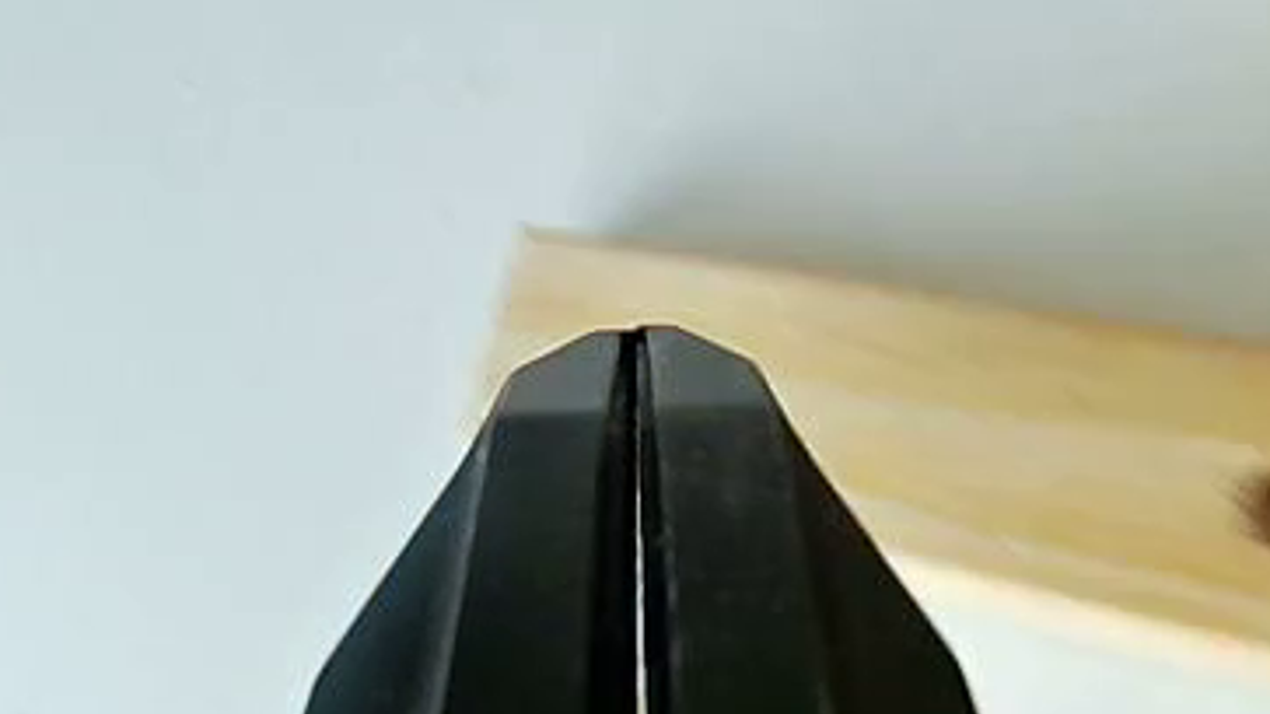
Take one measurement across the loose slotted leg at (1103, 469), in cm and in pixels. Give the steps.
Physical span ≈ 3.2 cm
Edges: (1080, 609), (1128, 322)
Span in pixels = √((1128 - 1080)² + (609 - 322)²) = 291 px
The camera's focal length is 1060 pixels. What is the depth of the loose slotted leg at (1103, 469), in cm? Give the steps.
Depth = focal length · physical span / span in pixels = 1060 · 3.2 / 291 = 11.7 cm
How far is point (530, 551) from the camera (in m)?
0.067
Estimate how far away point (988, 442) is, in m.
0.117
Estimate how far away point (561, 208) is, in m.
0.165
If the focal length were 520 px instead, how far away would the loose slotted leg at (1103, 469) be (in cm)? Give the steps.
Depth = focal length · physical span / span in pixels = 520 · 3.2 / 291 = 5.7 cm
